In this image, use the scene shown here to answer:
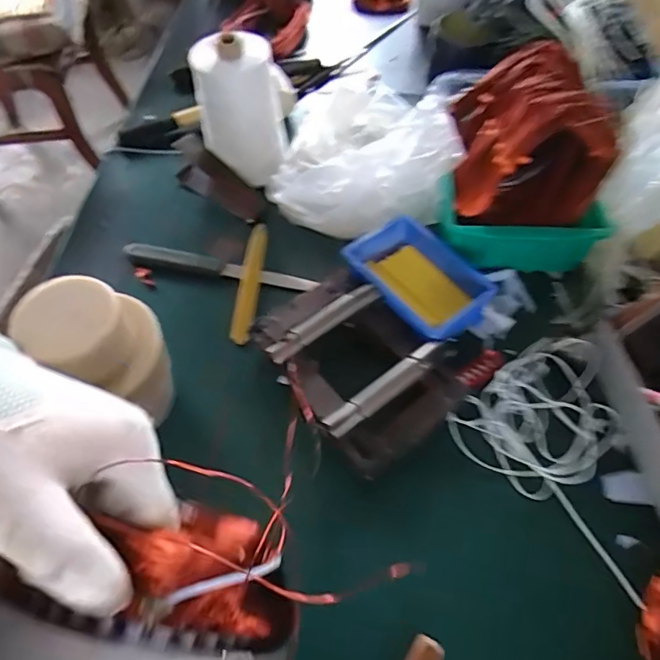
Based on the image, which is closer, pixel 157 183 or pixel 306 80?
pixel 157 183

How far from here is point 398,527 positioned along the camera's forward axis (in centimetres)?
45.6

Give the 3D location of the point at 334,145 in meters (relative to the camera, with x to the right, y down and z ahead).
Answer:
(0.006, -0.231, 0.633)

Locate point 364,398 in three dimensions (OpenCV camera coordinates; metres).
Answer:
(0.031, 0.062, 0.461)

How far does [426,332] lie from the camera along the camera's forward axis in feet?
1.622

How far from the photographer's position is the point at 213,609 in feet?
0.714

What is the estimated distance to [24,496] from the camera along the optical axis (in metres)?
0.181

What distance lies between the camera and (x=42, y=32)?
1.416 m

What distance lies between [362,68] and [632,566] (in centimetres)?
81.8

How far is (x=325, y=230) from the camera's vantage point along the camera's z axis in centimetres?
63.0

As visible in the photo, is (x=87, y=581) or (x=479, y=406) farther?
(x=479, y=406)

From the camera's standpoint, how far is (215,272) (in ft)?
1.964

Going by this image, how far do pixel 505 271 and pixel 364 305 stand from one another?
186 millimetres

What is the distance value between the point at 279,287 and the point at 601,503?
15.63 inches

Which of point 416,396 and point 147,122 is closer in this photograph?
point 416,396

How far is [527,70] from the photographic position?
0.604 meters

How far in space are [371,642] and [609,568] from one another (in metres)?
0.213

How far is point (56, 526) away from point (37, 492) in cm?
1.4

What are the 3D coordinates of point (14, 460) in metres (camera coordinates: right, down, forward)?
(-0.116, 0.048, 0.185)

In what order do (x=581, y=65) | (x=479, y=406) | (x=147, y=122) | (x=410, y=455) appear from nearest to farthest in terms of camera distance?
(x=410, y=455), (x=479, y=406), (x=581, y=65), (x=147, y=122)

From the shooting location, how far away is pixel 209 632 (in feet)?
0.713

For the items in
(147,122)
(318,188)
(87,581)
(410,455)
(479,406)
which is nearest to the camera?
(87,581)

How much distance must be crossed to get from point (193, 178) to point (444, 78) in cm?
35.8
